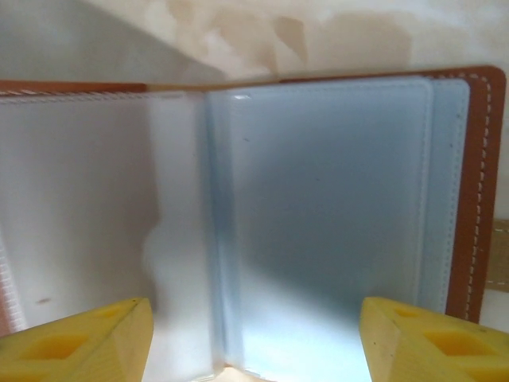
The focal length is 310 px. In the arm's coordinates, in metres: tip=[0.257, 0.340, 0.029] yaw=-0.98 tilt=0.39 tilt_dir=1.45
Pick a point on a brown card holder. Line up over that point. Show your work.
Brown card holder: at (485, 79)
Spot straight below the gripper: (268, 290)
Gap right in the image ≈ 0.057 m
Gap up in the image ≈ 0.067 m
Image right, in the arm's axes = (cos(yaw), sin(yaw)) = (cos(-0.98), sin(-0.98)) = (0.557, -0.830)
Image up, in the arm's axes = (-sin(yaw), cos(yaw)) = (0.830, 0.557)
Move = gap right · image right + gap up · image up = 0.057 · (0.557, -0.830) + 0.067 · (0.830, 0.557) = (0.087, -0.010) m
Goal = tip + move = (0.257, 0.340) + (0.087, -0.010) = (0.344, 0.330) m
Length of the move = √(0.087² + (-0.010)²) = 0.088 m
Already lined up (within 0.02 m)? 0.088 ≥ 0.02, so no
